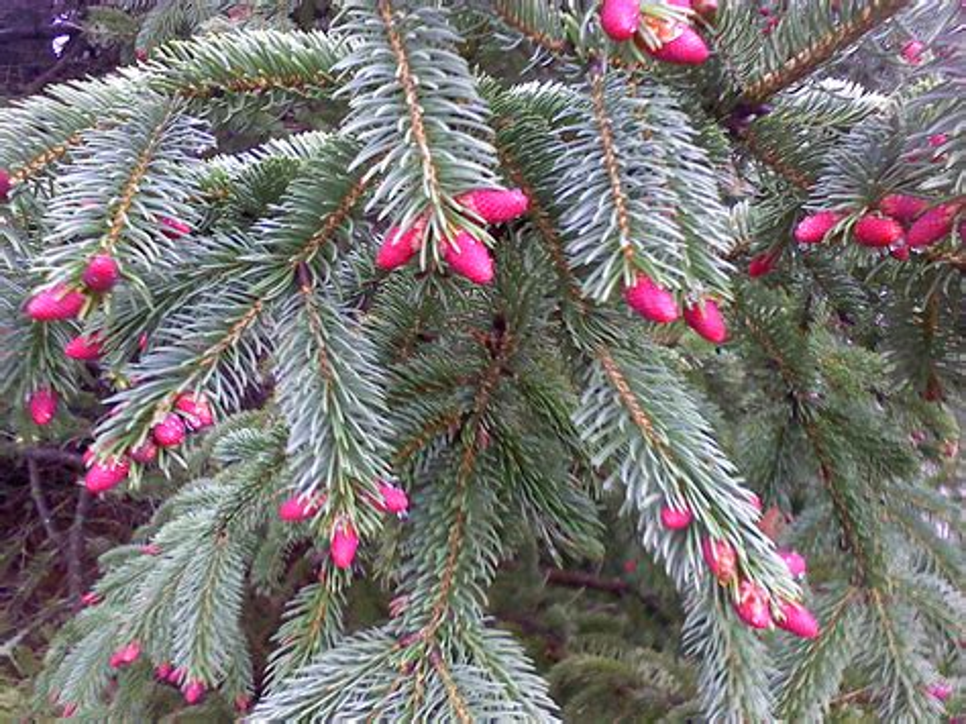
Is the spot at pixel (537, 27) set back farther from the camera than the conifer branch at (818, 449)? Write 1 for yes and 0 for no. 0
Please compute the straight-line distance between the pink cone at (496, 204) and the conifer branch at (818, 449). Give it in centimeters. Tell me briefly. Around 22.5 cm, point to point.
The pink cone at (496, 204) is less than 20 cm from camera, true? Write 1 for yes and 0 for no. 0
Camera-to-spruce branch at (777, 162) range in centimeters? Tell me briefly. It's roughly 43.4 cm from the lens.
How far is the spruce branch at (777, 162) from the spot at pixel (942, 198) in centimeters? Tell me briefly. approx 7.8 cm
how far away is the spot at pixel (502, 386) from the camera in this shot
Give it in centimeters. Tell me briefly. I'd say 46.0 cm.
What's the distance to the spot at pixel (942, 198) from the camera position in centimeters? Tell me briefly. Estimated at 36.7 cm.
